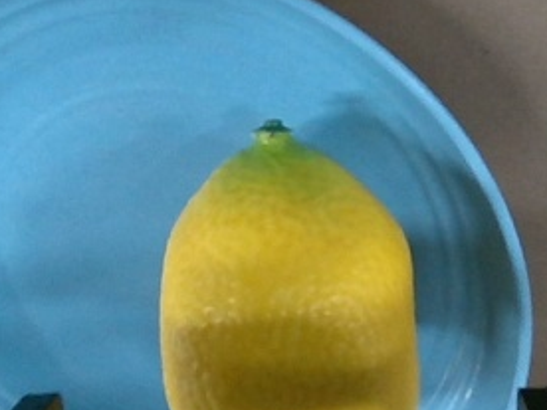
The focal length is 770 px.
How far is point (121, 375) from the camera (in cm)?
23.6
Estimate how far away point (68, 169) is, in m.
0.213
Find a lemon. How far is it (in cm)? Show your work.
Pixel: (288, 268)
Opposite edges: (161, 313), (413, 313)
Apparent size = 413 - 161 = 252 px
True size ≈ 5.6 cm
Depth = focal length × true size / apparent size = 770 × 5.6 / 252 = 17.1 cm
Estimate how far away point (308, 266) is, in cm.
16.3
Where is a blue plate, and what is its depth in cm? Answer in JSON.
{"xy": [10, 139], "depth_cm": 21.1}
